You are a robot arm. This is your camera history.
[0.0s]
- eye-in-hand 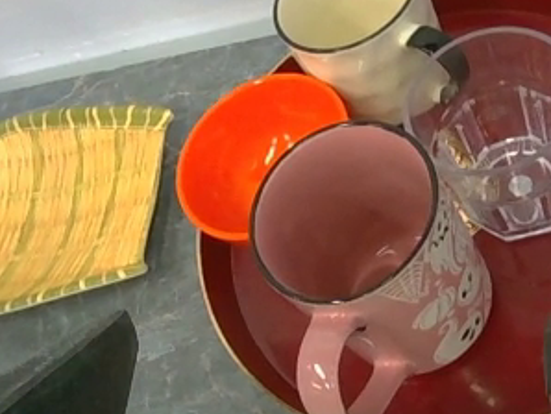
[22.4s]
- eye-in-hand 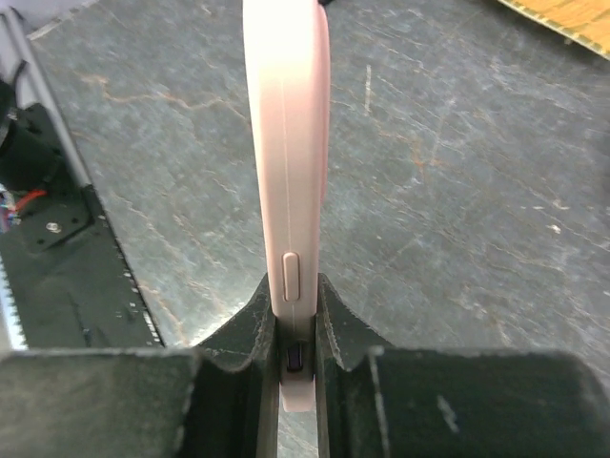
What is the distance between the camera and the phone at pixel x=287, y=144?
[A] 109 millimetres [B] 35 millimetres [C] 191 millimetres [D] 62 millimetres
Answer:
[D] 62 millimetres
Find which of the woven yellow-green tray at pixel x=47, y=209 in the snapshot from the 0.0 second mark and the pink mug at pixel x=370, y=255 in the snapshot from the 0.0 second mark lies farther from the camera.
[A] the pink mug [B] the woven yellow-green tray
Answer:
[B] the woven yellow-green tray
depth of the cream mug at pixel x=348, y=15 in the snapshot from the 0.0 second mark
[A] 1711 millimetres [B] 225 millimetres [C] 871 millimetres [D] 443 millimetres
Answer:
[D] 443 millimetres
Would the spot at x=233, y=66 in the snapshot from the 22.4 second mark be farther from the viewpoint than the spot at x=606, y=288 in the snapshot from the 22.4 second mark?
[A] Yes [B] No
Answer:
[A] Yes
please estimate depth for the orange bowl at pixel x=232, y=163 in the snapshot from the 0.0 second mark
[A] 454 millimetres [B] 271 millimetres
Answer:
[A] 454 millimetres
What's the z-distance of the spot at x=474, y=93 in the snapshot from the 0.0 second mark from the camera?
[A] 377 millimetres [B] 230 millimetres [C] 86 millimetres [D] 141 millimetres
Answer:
[A] 377 millimetres
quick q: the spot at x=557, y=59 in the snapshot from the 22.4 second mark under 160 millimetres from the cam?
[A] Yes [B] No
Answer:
[B] No
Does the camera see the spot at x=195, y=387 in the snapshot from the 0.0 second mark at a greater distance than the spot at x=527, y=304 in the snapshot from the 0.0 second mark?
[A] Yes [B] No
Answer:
[A] Yes
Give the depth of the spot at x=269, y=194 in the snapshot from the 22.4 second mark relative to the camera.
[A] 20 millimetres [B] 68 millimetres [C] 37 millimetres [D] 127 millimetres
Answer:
[B] 68 millimetres
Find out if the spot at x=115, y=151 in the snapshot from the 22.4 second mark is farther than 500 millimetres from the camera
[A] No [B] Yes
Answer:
[A] No
